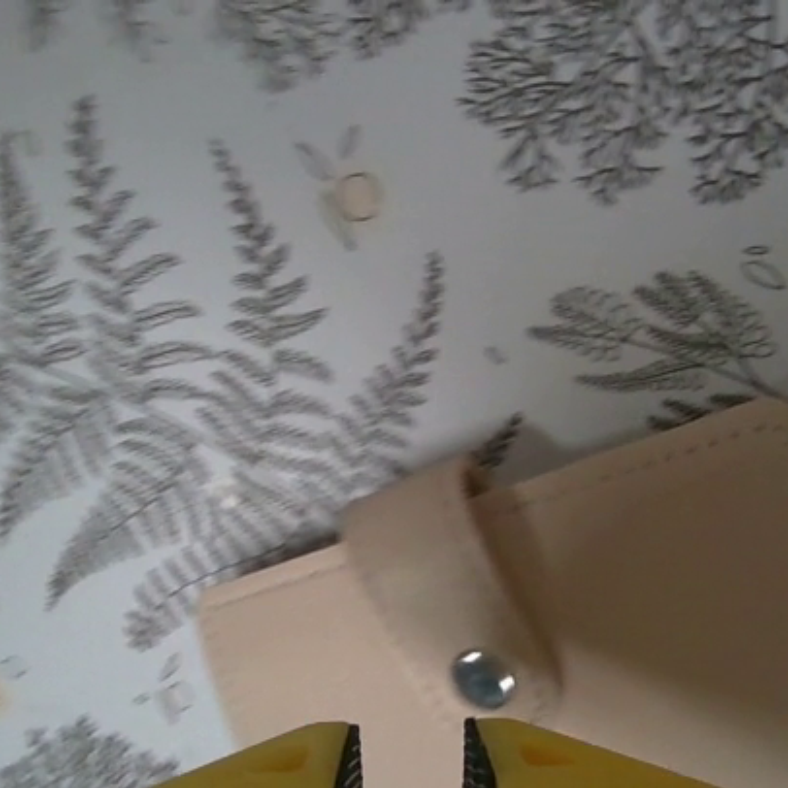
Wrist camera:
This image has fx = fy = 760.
To get to the snap in this view, which way must the card holder at (691, 604) slide, left or right?
=> left
Is the snap over 0.9 inches wide? Reply YES or NO.
=> NO.
